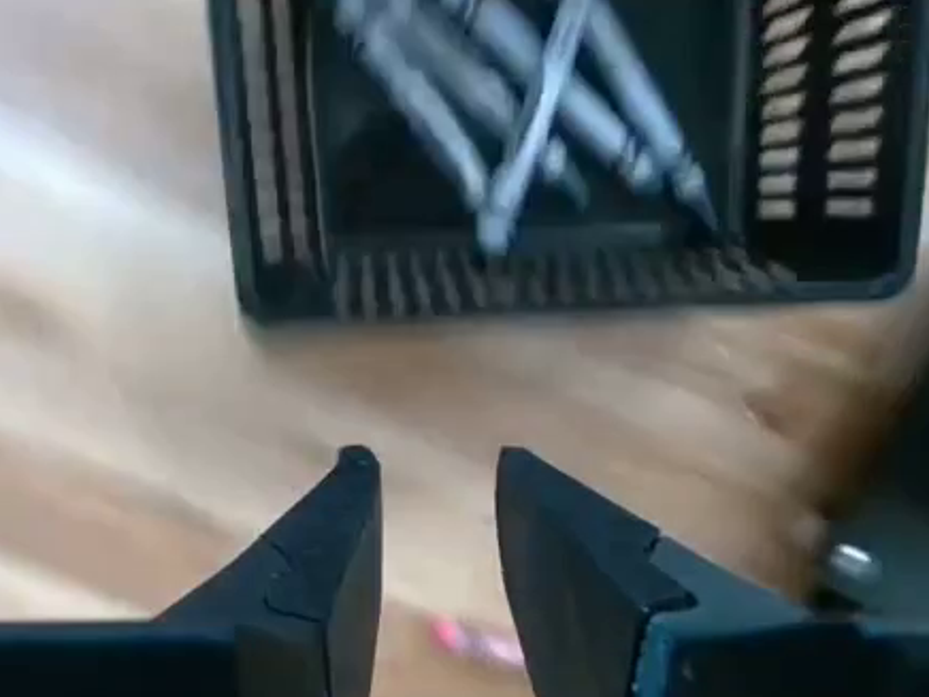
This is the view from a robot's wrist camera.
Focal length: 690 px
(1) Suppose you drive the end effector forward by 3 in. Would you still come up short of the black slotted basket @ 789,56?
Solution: yes
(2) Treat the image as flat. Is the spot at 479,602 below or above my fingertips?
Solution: below
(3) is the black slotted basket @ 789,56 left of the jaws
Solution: no
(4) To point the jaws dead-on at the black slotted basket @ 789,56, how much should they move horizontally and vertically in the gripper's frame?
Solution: 3.8 in right / 2.6 in up
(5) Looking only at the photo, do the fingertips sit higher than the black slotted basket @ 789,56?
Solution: no
